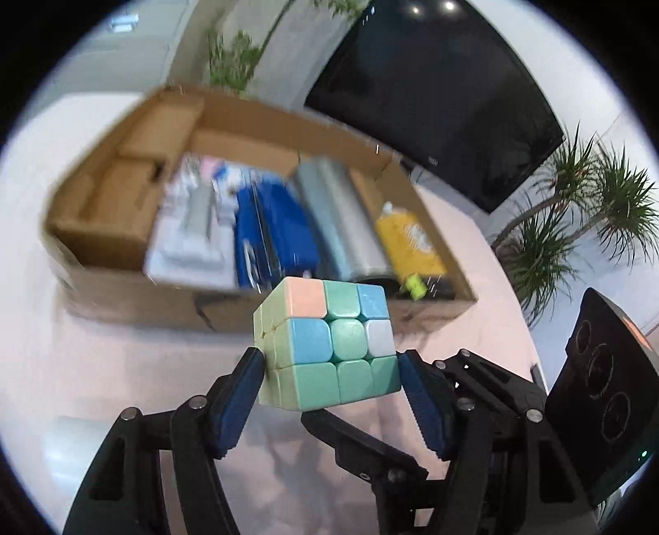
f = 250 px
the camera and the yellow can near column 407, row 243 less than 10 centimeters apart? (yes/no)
No

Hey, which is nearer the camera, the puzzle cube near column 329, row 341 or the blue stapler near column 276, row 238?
The puzzle cube is closest.

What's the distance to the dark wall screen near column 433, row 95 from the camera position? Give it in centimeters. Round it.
The dark wall screen near column 433, row 95 sits about 64 centimeters away.

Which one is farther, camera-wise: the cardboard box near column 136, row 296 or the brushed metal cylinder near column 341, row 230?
The farther one is the brushed metal cylinder.

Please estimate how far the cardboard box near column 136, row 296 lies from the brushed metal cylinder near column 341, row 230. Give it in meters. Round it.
0.17 meters or so.

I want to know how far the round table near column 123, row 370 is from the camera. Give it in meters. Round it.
0.13 meters, roughly.

